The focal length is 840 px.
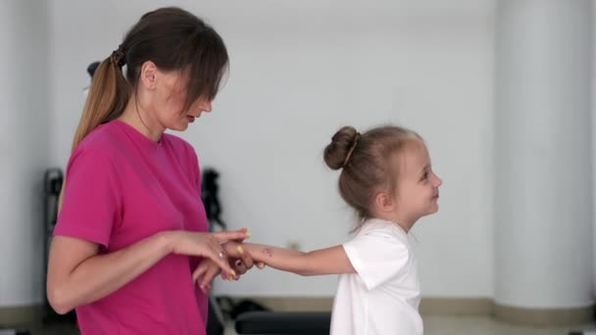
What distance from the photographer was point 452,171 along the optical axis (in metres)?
6.52

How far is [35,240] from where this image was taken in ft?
20.6

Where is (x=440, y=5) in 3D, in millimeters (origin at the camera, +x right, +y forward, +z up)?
(1107, 6500, 1259)

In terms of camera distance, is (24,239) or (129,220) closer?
(129,220)

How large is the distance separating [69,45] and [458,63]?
3.06 metres

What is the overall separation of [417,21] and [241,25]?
1370mm

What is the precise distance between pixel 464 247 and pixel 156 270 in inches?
203

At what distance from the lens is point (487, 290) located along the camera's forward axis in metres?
6.54

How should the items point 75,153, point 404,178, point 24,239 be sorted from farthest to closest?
point 24,239, point 404,178, point 75,153

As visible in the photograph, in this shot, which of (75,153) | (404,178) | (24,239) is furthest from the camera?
(24,239)

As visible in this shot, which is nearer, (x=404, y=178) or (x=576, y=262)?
(x=404, y=178)

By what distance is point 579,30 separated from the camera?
6102 millimetres

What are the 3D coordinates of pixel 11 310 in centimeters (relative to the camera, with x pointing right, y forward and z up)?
(-206, 602, -102)

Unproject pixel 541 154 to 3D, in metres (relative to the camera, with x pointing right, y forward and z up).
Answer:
(1.78, 6.11, 0.10)

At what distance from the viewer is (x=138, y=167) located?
1.64 metres

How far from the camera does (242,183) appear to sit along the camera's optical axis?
660 centimetres

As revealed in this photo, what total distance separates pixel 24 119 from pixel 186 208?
474 cm

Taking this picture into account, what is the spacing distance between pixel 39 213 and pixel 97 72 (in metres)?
4.85

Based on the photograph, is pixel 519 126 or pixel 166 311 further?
pixel 519 126

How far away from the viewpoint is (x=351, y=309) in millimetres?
2072

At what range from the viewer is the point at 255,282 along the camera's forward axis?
21.6 feet

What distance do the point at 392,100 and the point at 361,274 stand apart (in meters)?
4.64

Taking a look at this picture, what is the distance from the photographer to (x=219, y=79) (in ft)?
5.54
